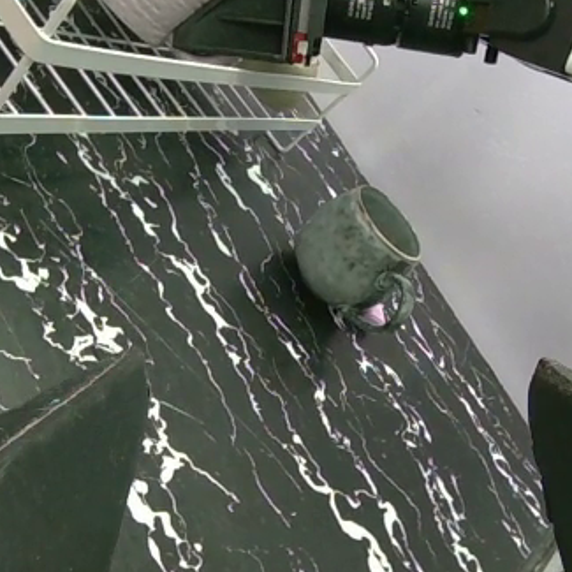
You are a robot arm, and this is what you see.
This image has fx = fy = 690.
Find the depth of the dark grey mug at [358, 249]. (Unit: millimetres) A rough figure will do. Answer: 548
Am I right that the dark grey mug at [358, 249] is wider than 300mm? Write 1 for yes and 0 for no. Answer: 0
